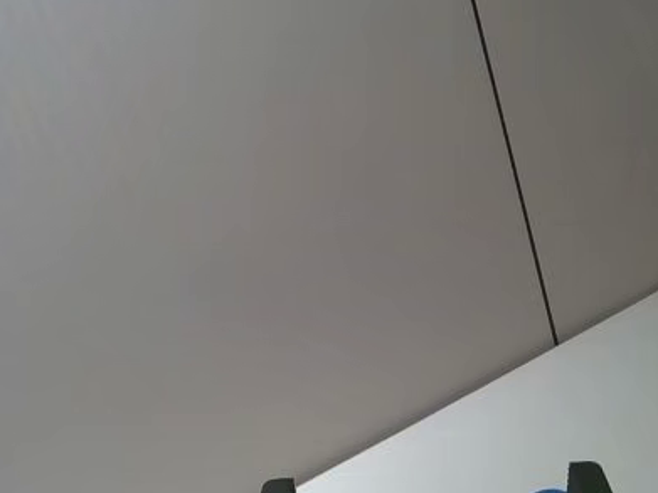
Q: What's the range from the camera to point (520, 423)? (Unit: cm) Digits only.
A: 52.4
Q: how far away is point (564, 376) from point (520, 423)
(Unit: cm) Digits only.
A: 7.6
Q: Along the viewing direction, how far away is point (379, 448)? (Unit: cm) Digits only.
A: 55.0
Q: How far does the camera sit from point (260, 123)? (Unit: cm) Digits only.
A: 50.3
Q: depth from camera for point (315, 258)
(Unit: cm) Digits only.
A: 53.0
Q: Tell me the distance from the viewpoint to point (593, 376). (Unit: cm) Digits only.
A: 55.7
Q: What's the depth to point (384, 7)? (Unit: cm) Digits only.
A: 52.9
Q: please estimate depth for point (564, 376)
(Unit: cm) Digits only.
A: 57.0
